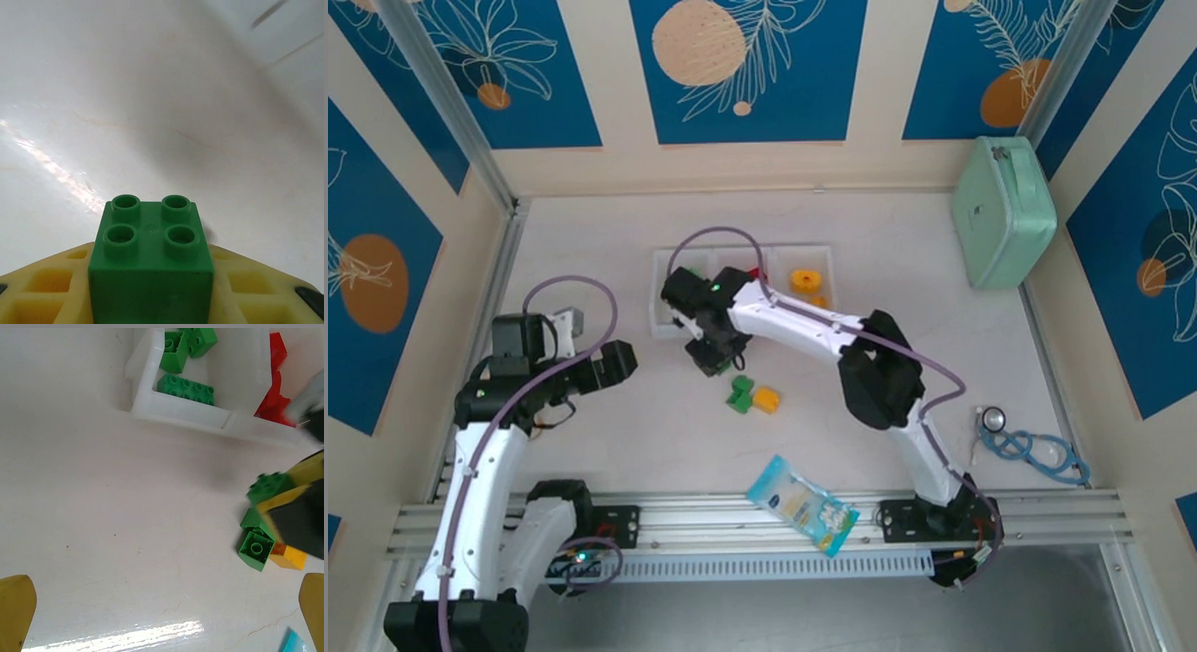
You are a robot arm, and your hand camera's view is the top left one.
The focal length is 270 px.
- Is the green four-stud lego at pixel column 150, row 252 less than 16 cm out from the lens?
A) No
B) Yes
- B
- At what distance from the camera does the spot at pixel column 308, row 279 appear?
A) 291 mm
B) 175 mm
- B
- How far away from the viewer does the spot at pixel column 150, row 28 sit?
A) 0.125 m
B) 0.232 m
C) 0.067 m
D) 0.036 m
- A
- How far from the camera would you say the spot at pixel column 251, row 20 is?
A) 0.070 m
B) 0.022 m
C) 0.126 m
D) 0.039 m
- C
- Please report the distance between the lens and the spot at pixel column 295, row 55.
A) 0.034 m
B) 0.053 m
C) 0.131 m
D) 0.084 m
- C
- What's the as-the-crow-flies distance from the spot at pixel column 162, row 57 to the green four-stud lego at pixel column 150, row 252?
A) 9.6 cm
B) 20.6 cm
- A
